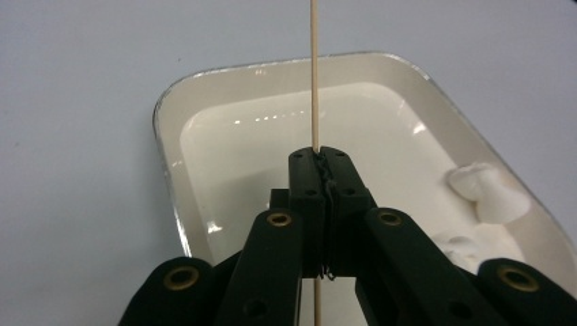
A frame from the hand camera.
Give me the range from the camera to the spot at pixel [383, 48]. Give it in cm. Answer in a sentence.
Its depth is about 21.5 cm.
How far is the spot at pixel [276, 245] from where the picture was taken? Give it in cm. Tell me briefly.
Somewhere near 6.5 cm.
The spot at pixel [490, 63] further away than the spot at pixel [75, 154]? Write 1 for yes and 0 for no.
1
Give the depth of the spot at pixel [199, 156] relative to the camera. Give it in cm. Answer in a sentence.
The depth is 13.6 cm.
Distance, the spot at pixel [55, 35] to the spot at pixel [490, 63]? Give it in cm. Answer in a sentence.
I'd say 29.7 cm.
What depth would a depth sensor at the camera report for the spot at pixel [441, 141]? Give it in cm. Tell me briefly.
Roughly 16.6 cm.
Give me the depth of the spot at pixel [55, 35]. Give it in cm. Tell me briefly.
16.4 cm from the camera.
Can you measure the spot at pixel [441, 141] to the spot at pixel [199, 156]? Give it in cm. Tell me briefly.
approx 13.1 cm
